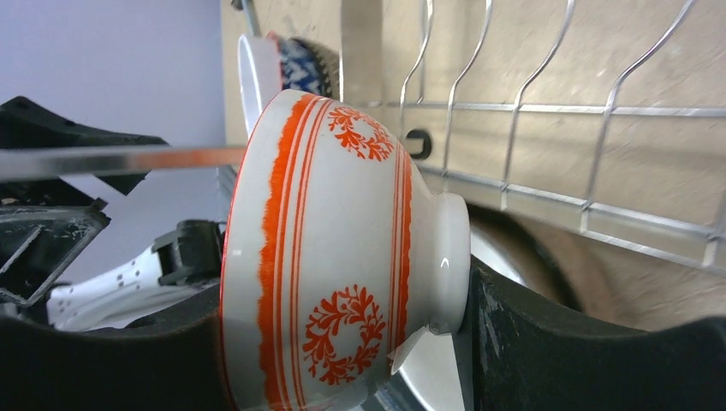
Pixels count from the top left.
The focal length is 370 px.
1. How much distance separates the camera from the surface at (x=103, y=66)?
Roughly 59.8 centimetres.
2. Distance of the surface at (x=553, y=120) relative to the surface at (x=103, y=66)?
Somewhere around 69.3 centimetres.
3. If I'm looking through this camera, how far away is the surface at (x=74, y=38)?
The depth is 56.7 centimetres.
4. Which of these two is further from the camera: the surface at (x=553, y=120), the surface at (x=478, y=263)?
The surface at (x=553, y=120) is more distant.
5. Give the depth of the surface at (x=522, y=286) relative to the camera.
Close to 9.8 centimetres.
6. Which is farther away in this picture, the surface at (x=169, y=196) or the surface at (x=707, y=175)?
I'd go with the surface at (x=169, y=196).
